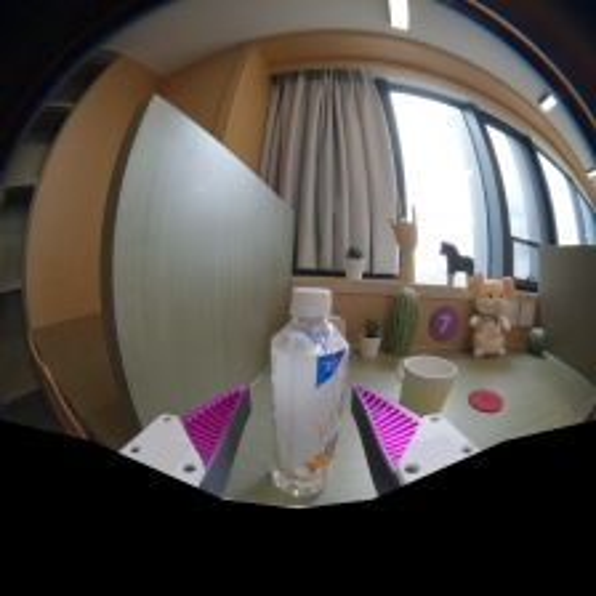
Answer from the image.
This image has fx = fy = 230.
Measured from the camera, the spot at (317,256) is thirty-eight inches away.
Between the spot at (291,461) and the spot at (206,307), the nearer to the camera turns out to be the spot at (291,461).
Of the pair the spot at (392,288) and the spot at (440,379), the one farther out is the spot at (392,288).
From the viewpoint of this photo, the spot at (466,427) is ten inches away.
The image puts the spot at (456,389) at a depth of fifteen inches.
The spot at (206,307) lies at a distance from the spot at (291,461) of about eight inches.
Measured point to point, the spot at (317,256) and the spot at (392,288) are fifteen inches apart.
